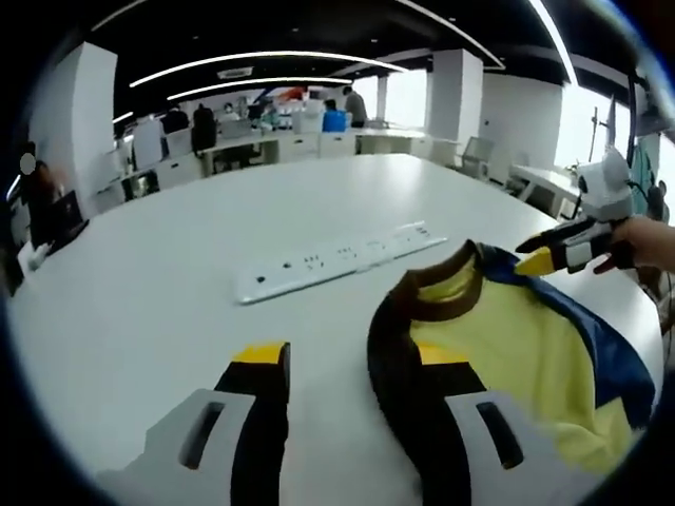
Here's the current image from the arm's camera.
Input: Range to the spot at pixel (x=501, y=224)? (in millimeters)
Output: 371 millimeters
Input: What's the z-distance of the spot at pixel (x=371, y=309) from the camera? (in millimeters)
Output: 199 millimeters
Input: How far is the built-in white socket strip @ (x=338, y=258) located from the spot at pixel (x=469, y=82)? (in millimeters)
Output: 4601 millimeters
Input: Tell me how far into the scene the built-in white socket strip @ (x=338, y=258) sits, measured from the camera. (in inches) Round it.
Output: 10 inches
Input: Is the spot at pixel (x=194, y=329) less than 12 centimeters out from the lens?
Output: no
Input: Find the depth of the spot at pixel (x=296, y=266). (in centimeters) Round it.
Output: 25 centimeters
